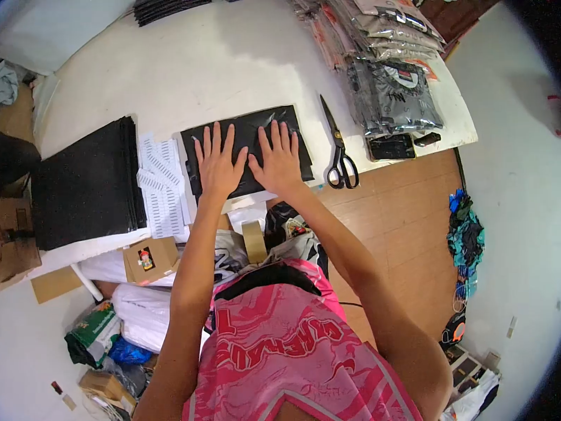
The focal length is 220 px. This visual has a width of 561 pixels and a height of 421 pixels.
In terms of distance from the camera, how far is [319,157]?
502 mm

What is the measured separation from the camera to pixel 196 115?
468mm

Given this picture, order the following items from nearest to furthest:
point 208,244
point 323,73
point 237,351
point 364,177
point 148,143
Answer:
point 237,351, point 208,244, point 148,143, point 323,73, point 364,177

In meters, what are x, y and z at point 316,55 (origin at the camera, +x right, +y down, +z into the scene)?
(0.118, -0.438, 0.490)

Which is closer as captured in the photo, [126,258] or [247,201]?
[247,201]

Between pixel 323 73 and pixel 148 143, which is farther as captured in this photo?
pixel 323 73

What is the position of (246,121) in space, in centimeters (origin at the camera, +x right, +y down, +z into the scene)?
(-7.4, -20.4, 46.2)

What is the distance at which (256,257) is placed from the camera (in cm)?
52.5

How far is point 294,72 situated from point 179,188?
0.423 meters

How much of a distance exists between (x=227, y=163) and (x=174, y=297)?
28.3 cm

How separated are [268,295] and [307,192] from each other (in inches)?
8.35

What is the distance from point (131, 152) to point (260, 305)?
1.530 feet

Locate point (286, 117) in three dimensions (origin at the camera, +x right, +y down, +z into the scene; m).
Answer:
(0.020, -0.216, 0.471)

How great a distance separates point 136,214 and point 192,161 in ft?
0.620

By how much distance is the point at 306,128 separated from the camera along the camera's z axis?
0.501 m

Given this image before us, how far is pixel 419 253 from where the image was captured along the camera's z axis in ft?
4.619

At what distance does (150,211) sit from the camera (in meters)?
0.451

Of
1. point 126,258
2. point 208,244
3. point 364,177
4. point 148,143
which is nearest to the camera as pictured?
point 208,244

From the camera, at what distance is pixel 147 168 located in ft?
1.471

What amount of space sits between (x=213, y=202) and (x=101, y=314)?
1.405 metres

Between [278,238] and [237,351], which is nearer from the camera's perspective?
[237,351]

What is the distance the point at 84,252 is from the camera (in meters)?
0.410

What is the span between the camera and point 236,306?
365 millimetres
